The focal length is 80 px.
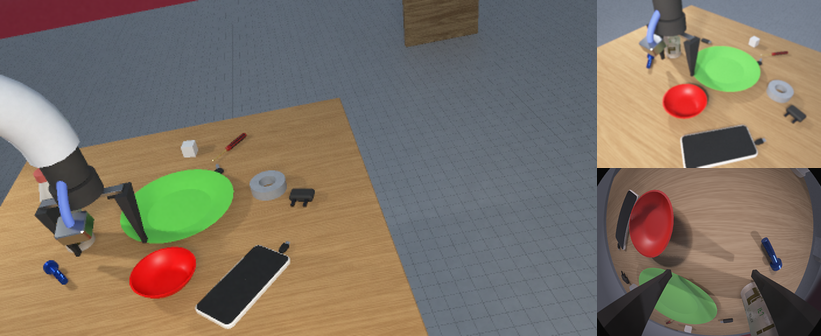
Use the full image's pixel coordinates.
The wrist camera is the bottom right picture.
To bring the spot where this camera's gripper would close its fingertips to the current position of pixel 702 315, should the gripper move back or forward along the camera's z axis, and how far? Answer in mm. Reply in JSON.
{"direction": "forward", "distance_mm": 62}

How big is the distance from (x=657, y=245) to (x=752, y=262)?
158 millimetres

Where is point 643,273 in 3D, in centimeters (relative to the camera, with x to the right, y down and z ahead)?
(-13.8, 4.6, 12.7)

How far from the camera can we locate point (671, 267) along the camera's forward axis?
0.13 m

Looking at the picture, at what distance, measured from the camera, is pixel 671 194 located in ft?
0.31

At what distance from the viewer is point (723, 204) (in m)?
0.10

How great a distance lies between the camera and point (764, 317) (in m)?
0.06

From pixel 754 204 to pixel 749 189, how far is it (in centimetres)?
2.5

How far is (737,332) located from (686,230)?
47.0cm

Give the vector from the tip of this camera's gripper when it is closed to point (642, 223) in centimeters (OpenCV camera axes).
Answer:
(-12.7, -8.2, 0.9)

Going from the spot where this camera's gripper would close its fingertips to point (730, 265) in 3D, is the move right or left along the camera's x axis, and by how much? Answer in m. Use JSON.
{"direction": "right", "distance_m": 0.030}

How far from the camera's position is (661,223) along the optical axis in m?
0.11

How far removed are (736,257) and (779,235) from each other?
0.297 ft

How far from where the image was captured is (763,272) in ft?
0.40

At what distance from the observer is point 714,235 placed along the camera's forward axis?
0.11m

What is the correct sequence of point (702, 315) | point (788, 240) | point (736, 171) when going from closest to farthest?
point (736, 171), point (788, 240), point (702, 315)

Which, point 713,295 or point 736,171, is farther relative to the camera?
point 713,295

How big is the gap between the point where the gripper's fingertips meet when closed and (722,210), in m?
0.09

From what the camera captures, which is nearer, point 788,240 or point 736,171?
point 736,171

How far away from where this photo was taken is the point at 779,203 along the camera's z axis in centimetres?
8.2

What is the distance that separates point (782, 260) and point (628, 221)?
0.34 m

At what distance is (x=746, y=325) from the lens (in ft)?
0.65

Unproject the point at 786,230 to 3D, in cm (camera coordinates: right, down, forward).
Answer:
(13.9, -4.0, 9.5)

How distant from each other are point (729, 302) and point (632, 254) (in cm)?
25.8

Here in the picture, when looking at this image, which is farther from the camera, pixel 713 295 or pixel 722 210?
pixel 713 295

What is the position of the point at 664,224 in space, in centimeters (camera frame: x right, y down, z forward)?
(-6.9, -4.3, 10.7)

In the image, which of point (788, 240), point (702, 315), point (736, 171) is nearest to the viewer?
point (736, 171)
